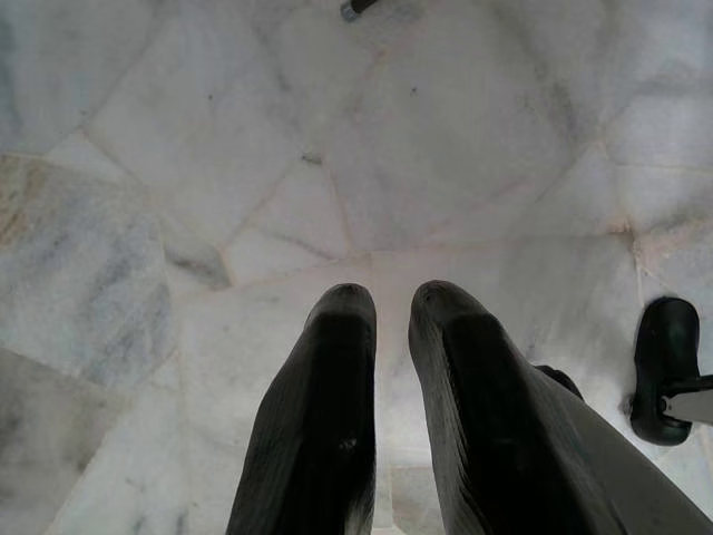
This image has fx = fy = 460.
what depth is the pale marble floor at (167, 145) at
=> roughly 75.1 centimeters
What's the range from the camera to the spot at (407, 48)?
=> roughly 69.1 centimeters
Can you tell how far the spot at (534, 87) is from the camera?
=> roughly 66.7 centimeters
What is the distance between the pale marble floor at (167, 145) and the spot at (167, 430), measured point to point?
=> roughly 47.4 centimeters
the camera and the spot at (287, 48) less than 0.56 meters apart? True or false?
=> false
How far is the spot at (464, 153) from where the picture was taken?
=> roughly 67.8 centimeters
